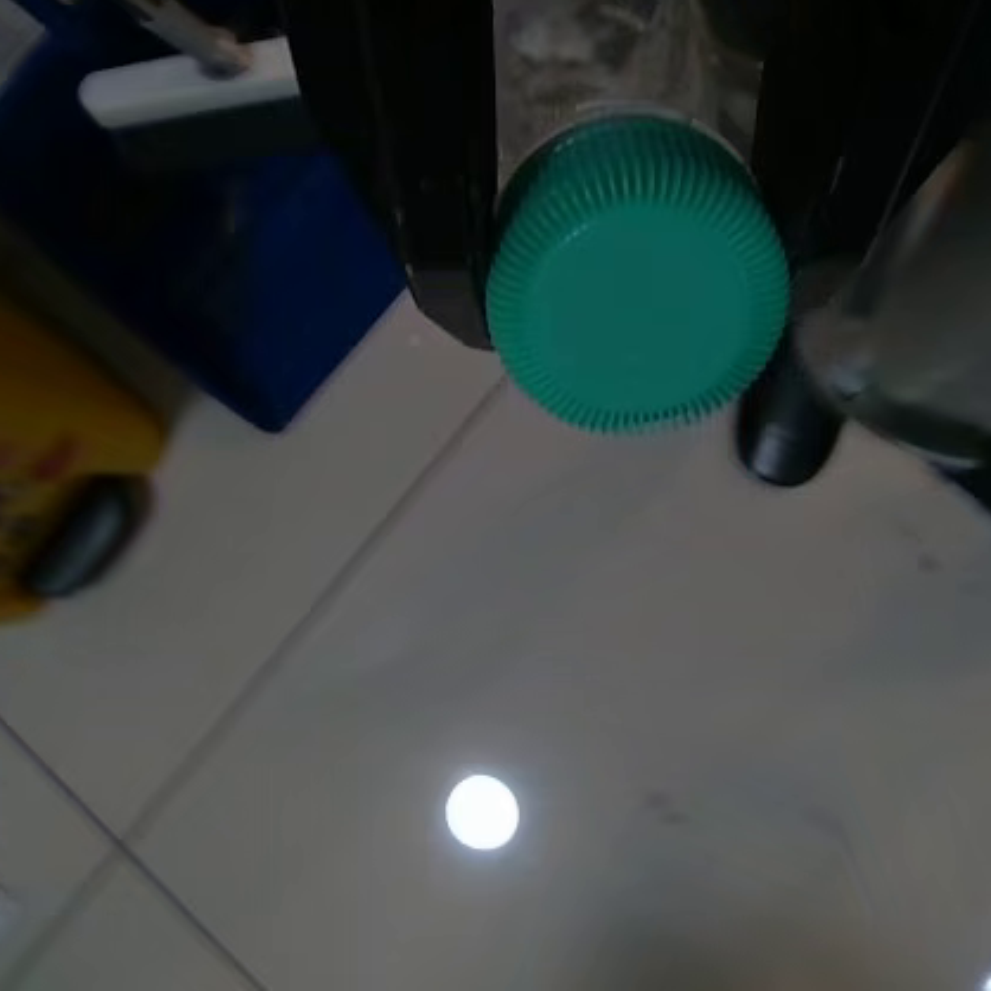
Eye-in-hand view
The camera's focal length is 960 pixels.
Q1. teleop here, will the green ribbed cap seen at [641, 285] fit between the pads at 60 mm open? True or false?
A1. true

